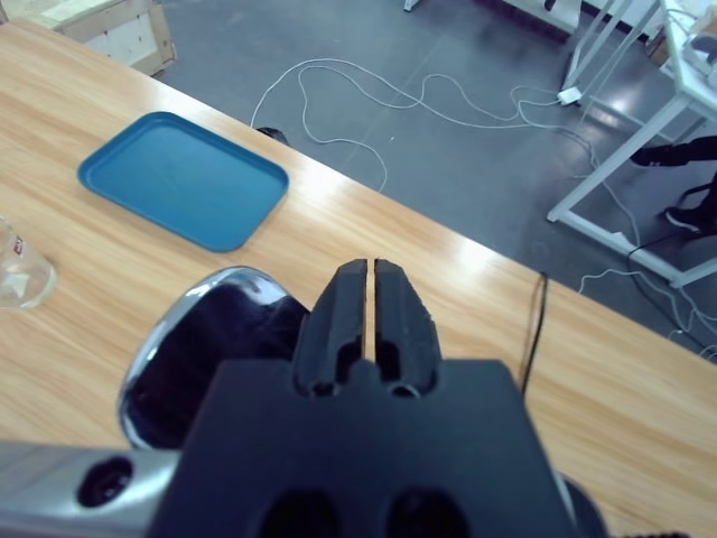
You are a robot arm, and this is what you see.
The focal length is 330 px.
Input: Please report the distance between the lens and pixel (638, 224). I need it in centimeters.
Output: 183.1 centimeters, roughly.
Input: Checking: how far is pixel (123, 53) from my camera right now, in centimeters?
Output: Roughly 96.5 centimeters from the viewpoint.
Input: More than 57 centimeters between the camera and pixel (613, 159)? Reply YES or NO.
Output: YES.
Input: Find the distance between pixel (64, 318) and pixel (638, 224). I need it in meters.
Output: Roughly 2.382 meters.
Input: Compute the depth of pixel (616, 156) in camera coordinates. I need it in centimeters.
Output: 131.8 centimeters or so.
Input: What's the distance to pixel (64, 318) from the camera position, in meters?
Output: The depth is 0.346 meters.
